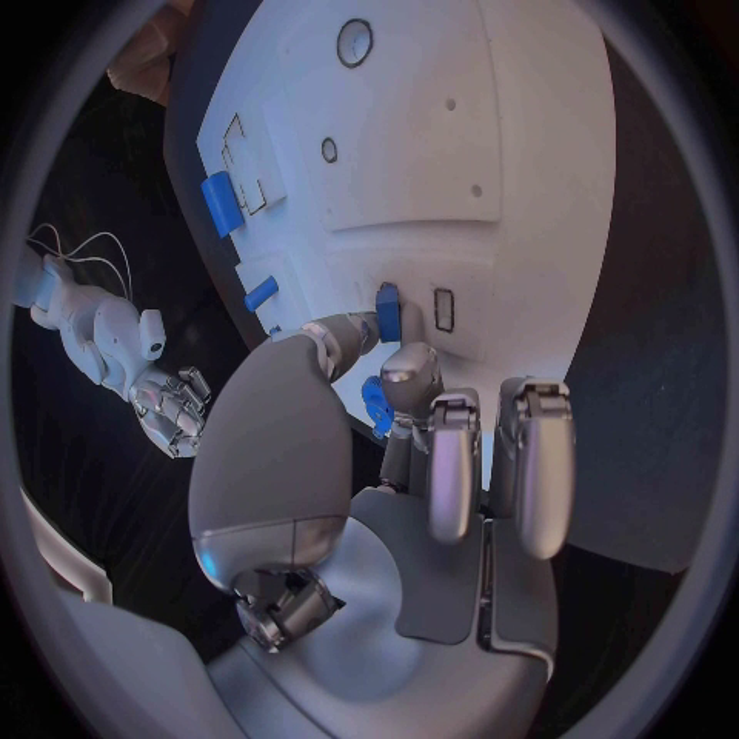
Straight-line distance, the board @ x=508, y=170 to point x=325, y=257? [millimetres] 133 millimetres
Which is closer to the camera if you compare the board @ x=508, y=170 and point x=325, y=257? the board @ x=508, y=170
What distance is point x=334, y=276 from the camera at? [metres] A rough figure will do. 0.16 metres
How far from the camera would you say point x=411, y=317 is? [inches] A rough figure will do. 5 inches
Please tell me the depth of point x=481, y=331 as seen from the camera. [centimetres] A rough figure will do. 11 centimetres
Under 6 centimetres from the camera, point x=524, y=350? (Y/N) N
